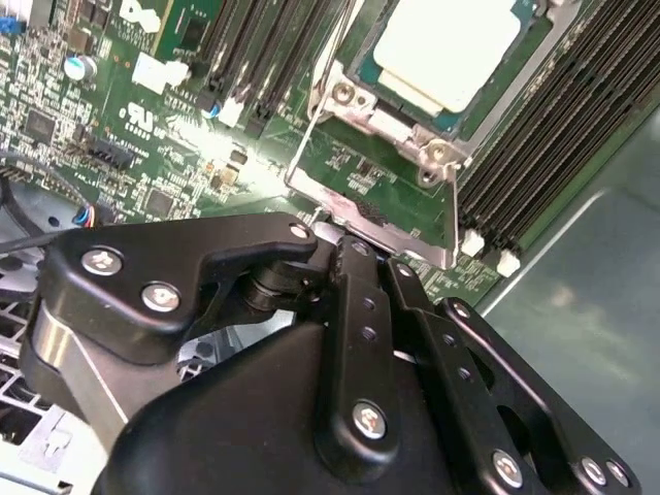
sensor-to-circuit board distance: 0.18 m
